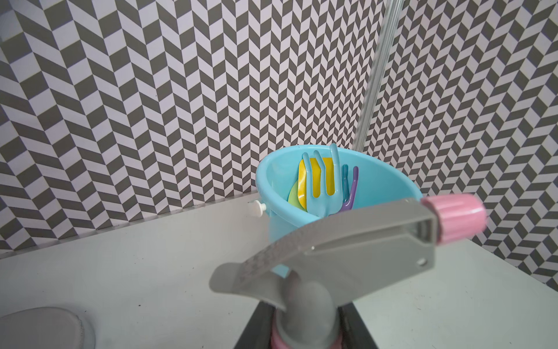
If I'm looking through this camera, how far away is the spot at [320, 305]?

Roughly 66 mm from the viewpoint.

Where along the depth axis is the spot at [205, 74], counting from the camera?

I'd estimate 393 mm.

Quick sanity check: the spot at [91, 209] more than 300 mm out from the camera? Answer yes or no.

yes

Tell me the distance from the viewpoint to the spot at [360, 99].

About 691 mm from the camera.

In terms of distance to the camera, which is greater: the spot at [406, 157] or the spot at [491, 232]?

The spot at [406, 157] sits farther back.

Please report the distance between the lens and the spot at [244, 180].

The camera is 556 mm from the spot at [244, 180].

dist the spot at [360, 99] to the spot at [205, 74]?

Best guess: 518 mm.

